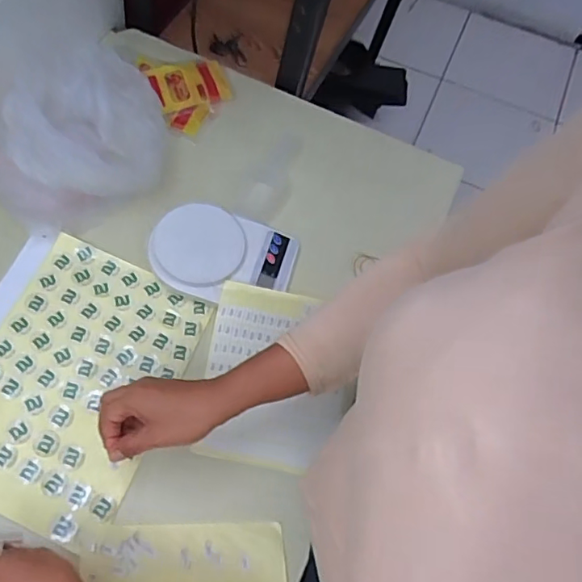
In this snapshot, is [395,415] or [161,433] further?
[161,433]

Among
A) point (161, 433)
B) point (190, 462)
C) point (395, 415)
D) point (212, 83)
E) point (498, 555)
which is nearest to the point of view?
point (498, 555)

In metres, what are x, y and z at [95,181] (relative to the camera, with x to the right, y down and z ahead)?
(-0.241, -0.133, 0.621)

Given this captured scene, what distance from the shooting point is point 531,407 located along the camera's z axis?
0.24 meters

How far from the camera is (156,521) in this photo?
1.822 ft

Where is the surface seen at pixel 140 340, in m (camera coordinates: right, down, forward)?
(-0.187, 0.061, 0.634)

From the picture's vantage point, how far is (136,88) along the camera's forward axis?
0.73 m

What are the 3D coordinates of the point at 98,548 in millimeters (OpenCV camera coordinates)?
(-201, 266, 526)

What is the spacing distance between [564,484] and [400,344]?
0.348ft

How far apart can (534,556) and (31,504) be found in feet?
1.62

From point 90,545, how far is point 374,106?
4.967 ft

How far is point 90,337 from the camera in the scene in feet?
2.04

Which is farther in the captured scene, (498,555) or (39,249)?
(39,249)

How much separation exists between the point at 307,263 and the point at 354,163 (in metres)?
0.16

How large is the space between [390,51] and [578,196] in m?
2.01

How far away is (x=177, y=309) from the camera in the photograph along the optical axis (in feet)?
2.17

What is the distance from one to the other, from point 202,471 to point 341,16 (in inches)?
41.01

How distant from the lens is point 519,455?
238 mm

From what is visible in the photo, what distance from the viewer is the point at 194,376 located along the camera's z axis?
63.4 centimetres

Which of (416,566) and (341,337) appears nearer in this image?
(416,566)

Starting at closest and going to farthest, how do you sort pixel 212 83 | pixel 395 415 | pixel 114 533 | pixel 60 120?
pixel 395 415
pixel 114 533
pixel 60 120
pixel 212 83

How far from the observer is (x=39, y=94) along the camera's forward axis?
66.4 cm

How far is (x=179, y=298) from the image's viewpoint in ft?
2.19
